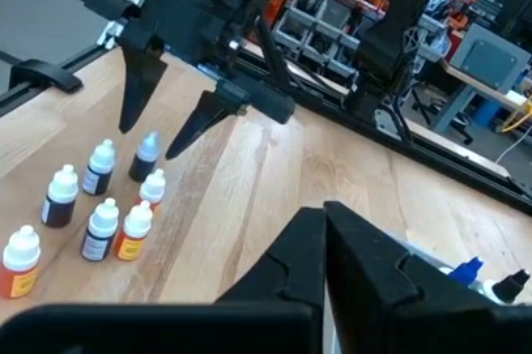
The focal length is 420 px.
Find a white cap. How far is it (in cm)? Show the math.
Position in the image: (22, 251)
Endpoints: (21, 227), (21, 271)
Span in pixels = 271 - 227 = 44 px
Real span: about 2.5 cm
Distance from the camera = focal length * real span / span in pixels = 420 * 2.5 / 44 = 23.9 cm
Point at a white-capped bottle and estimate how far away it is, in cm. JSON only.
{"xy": [103, 157], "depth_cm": 31.8}
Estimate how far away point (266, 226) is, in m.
0.396
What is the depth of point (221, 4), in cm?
30.2
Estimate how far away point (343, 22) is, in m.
2.166
